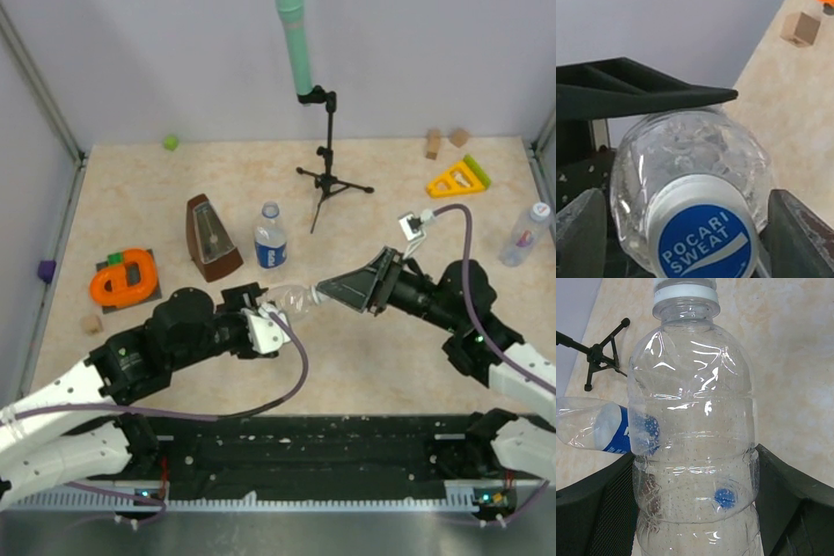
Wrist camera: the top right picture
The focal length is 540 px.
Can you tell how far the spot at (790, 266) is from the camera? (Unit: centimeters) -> ~11.0 centimeters
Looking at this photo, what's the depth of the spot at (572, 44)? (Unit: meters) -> ~0.749 meters
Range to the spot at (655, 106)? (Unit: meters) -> ~0.231 meters
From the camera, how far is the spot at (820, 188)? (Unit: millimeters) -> ~525 millimeters
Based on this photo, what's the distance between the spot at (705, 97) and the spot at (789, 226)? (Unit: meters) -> ~0.124 meters
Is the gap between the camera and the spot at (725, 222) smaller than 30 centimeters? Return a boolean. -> true
